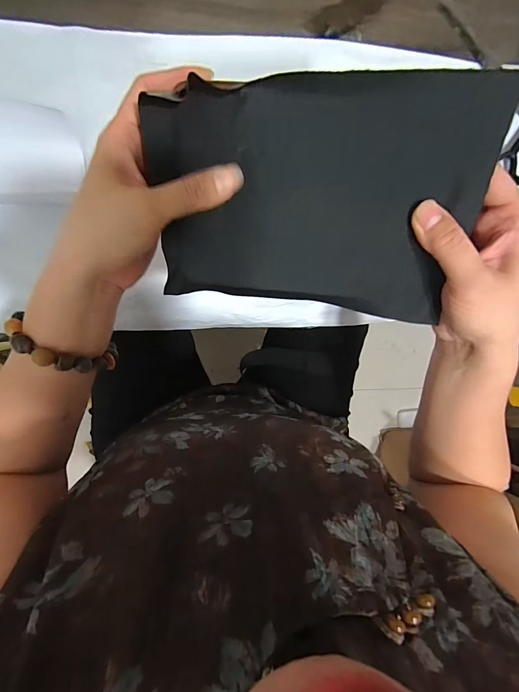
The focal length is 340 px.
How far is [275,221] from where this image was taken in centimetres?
25.2

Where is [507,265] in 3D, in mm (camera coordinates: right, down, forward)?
(157, -50, 235)

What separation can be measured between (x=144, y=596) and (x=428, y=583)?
0.164 m

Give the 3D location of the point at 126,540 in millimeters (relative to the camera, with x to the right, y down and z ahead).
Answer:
(-84, 122, 196)

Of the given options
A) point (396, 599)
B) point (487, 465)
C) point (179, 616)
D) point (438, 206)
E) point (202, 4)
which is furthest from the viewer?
point (202, 4)

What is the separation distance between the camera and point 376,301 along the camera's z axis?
0.861ft

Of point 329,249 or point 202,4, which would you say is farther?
point 202,4

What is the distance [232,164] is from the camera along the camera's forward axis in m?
0.216

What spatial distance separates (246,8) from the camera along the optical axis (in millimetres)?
406

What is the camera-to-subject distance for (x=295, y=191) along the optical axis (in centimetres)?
24.4

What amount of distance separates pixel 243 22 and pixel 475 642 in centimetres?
58.5

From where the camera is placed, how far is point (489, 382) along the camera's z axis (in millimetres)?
285

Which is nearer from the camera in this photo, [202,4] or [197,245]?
[197,245]

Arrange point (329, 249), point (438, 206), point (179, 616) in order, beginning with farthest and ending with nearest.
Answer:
point (329, 249), point (438, 206), point (179, 616)

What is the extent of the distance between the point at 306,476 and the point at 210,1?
0.507 meters

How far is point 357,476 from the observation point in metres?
0.261

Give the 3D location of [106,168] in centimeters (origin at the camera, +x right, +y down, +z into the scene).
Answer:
(-9.5, -10.7, 20.6)

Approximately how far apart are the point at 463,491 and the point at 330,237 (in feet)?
0.940

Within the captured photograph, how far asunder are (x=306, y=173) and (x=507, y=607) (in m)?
0.291

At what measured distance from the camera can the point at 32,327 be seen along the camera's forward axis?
0.764 ft

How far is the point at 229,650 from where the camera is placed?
14.3 cm

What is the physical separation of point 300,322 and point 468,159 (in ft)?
0.940
